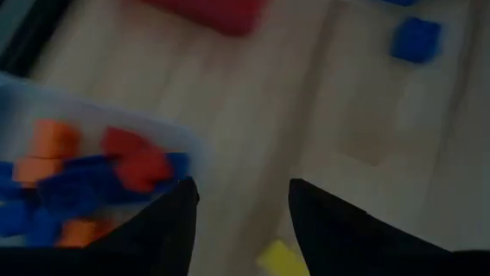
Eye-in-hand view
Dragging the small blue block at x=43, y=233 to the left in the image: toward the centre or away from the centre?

Away from the centre

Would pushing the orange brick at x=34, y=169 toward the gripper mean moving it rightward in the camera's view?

Yes

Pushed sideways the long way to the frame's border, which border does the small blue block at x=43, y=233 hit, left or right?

Right

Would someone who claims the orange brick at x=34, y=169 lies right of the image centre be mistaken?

Yes

